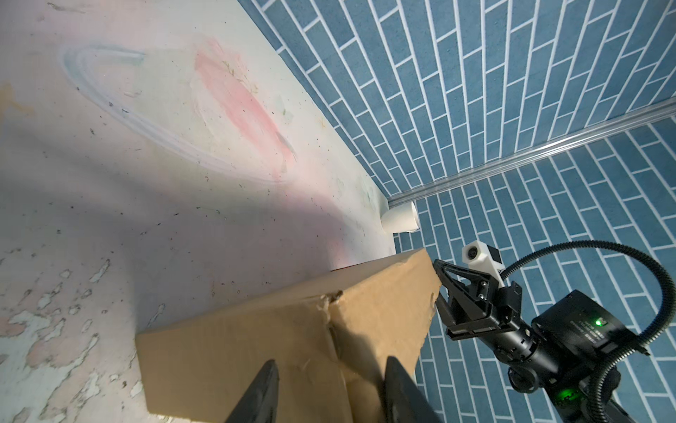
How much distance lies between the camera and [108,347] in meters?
0.152

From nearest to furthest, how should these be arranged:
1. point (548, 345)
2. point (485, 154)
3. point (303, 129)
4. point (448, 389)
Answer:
point (548, 345)
point (303, 129)
point (448, 389)
point (485, 154)

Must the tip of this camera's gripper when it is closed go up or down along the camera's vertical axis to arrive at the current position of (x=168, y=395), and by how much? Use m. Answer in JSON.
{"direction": "down", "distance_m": 0.048}

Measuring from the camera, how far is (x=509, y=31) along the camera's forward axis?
45.6 centimetres

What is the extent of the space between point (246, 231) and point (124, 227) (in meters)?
0.112

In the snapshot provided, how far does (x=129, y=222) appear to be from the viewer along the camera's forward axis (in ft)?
0.577

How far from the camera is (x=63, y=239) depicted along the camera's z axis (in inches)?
5.72

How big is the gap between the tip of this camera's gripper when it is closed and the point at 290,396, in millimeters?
22

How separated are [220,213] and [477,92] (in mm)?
641

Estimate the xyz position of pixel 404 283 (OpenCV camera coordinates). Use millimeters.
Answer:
(53, 38, 170)

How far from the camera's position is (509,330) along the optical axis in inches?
11.15

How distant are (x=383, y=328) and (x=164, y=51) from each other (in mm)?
302

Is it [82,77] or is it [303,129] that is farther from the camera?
[303,129]

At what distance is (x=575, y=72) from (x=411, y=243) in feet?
1.873

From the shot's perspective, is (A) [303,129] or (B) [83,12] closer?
(B) [83,12]

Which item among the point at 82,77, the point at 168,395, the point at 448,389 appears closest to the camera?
the point at 168,395

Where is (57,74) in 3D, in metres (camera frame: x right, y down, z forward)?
(-0.184, -0.096, 0.160)

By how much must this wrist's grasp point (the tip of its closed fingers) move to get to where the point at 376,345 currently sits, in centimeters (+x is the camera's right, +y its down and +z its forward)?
(1.9, -0.5, 0.2)

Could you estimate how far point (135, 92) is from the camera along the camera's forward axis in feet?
0.657

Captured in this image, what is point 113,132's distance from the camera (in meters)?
0.180

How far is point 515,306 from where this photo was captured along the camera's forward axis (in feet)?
0.947

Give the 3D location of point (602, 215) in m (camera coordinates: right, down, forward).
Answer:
(0.736, -0.028, 0.640)

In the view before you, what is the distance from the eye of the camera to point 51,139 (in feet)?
0.494

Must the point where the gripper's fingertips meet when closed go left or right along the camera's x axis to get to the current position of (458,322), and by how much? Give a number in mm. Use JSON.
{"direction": "right", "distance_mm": 171}

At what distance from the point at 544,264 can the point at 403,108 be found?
56.6cm

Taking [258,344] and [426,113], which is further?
[426,113]

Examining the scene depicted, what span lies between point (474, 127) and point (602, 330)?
1.807 ft
